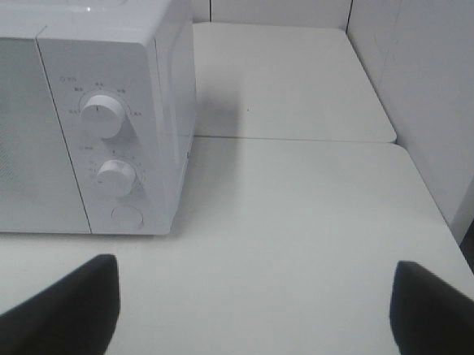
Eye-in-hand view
Input: how far forward along the tool axis is the microwave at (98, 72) relative to the finger tips
Tell me briefly.
Output: Still 27.7cm.
Input: To line the tool tip up with the microwave, do you move up or down in the image? Tell me briefly.
Output: Needs to go up.
Input: Determine whether the microwave is positioned to the right of the gripper in the frame. Answer yes or no.
Output: No.
